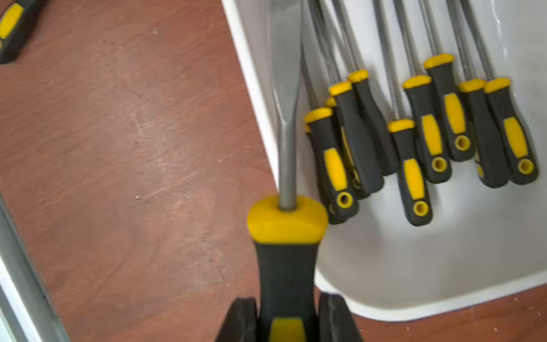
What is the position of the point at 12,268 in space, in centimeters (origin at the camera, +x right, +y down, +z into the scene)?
(-17.8, 6.0, 28.7)

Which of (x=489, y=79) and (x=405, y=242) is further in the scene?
(x=405, y=242)

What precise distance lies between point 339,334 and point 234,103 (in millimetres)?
182

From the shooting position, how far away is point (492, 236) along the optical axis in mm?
226

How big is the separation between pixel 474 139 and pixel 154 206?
0.207 meters

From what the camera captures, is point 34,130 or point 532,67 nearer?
point 532,67

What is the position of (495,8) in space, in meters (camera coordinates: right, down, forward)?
(0.136, -0.092, 0.215)

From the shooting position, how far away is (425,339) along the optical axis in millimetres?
272

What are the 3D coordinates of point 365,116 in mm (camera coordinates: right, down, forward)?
(55, -31, 225)

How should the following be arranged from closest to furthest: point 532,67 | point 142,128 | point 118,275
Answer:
point 532,67 < point 142,128 < point 118,275

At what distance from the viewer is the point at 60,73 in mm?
252

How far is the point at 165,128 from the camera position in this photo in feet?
0.831

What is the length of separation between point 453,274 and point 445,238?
33mm

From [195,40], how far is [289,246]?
0.615 feet

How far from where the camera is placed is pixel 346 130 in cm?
22.5

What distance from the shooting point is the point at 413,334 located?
0.890 ft

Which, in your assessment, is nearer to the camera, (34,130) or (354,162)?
(354,162)

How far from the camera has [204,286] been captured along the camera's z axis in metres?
0.277

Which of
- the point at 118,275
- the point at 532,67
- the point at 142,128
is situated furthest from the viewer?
the point at 118,275

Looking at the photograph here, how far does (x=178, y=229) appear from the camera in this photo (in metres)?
0.269

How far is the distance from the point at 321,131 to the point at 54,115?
177 mm

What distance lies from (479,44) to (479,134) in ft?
0.168

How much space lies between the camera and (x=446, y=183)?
9.55 inches
